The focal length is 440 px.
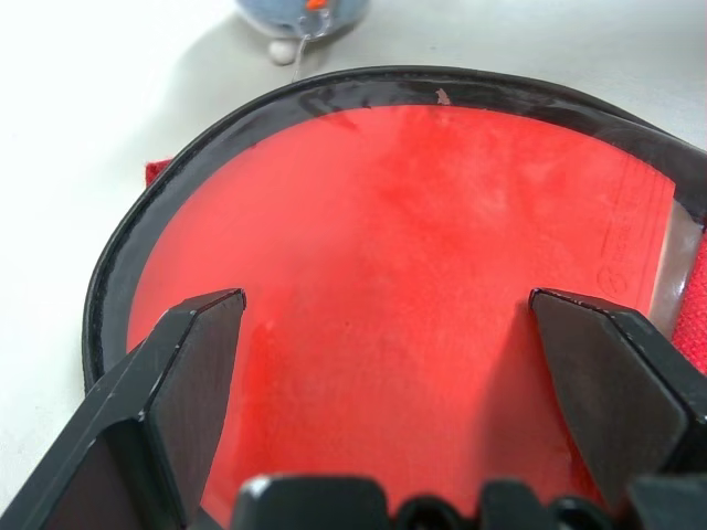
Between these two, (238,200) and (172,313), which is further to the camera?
(238,200)

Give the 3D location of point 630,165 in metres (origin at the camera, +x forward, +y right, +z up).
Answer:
(0.127, 0.082, 0.030)

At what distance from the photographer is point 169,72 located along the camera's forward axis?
0.702 ft

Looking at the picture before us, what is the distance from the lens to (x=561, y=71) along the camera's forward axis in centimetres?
18.2

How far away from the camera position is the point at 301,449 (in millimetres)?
96

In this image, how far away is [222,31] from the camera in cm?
22.5

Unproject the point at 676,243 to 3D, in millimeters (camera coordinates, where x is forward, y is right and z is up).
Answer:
(114, 85, 6)

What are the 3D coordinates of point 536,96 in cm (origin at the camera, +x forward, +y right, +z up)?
(14.7, 6.2, 5.8)

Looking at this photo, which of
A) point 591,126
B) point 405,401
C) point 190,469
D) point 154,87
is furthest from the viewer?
point 154,87

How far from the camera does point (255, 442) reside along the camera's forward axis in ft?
0.319

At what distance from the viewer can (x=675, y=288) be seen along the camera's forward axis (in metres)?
0.108

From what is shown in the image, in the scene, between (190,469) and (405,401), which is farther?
(405,401)

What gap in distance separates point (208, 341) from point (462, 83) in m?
0.129

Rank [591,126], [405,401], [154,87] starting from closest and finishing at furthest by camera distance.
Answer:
[405,401], [591,126], [154,87]

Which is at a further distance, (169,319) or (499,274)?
(499,274)

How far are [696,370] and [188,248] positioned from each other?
0.392 feet

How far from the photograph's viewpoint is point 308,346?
108mm

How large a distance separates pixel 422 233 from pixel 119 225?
87 millimetres

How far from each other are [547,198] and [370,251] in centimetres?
5.3

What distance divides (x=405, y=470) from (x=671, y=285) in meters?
0.080

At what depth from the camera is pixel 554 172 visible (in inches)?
5.07

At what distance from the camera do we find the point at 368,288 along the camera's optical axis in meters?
0.114

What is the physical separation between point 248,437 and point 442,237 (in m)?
0.071
